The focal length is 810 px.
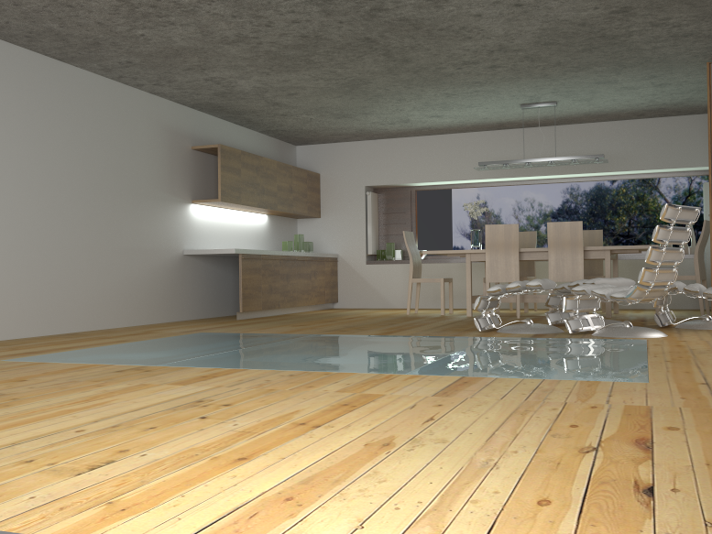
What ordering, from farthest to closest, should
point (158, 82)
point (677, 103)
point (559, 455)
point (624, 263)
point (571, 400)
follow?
point (624, 263) → point (677, 103) → point (158, 82) → point (571, 400) → point (559, 455)

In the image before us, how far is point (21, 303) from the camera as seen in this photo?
21.8 feet

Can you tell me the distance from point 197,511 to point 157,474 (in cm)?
35

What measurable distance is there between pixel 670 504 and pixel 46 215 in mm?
6274

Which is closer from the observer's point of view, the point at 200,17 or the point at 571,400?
the point at 571,400

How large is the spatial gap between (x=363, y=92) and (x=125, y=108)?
98.4 inches

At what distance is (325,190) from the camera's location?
12.1 metres

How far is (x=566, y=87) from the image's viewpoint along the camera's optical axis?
8732mm

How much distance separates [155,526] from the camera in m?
1.60

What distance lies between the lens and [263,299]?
9.60m

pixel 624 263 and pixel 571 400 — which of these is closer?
pixel 571 400

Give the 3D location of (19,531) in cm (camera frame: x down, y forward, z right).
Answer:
(52, 156, -66)

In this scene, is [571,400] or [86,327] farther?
[86,327]

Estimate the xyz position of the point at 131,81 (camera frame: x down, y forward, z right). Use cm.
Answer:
(-185, 797, -223)

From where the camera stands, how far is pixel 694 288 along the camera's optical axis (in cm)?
691

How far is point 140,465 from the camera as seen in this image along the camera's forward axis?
82.9 inches

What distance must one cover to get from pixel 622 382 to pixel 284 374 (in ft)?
5.21

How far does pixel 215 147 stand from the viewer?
921 centimetres

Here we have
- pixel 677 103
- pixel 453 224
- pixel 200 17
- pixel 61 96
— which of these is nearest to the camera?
pixel 200 17

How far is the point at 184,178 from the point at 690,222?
540cm

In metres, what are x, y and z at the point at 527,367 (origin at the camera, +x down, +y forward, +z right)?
(0.52, 4.25, 0.88)

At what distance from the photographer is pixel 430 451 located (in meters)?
2.27

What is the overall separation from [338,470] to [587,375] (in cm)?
216
